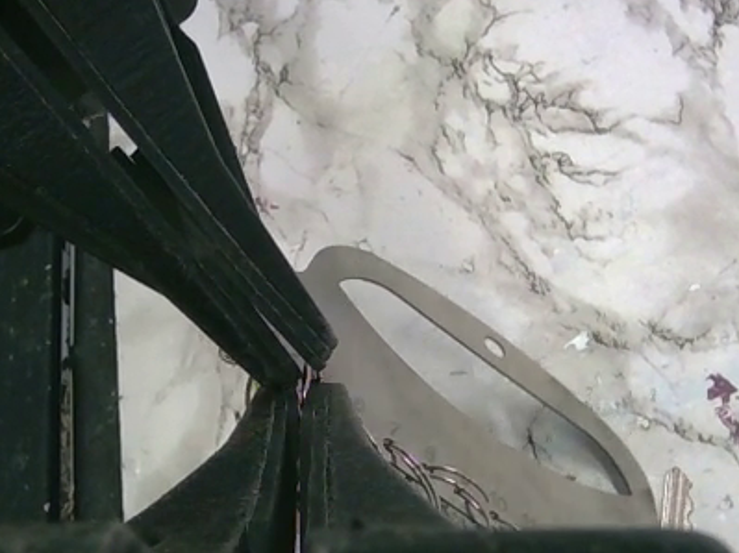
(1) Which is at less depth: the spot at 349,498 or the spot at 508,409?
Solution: The spot at 349,498
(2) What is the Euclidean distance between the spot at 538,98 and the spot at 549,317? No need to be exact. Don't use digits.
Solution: Eleven centimetres
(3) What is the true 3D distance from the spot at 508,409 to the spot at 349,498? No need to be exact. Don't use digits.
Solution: Seventeen centimetres
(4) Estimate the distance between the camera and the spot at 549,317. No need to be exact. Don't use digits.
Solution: Twenty-six centimetres
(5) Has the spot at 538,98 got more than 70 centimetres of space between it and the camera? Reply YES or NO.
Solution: NO
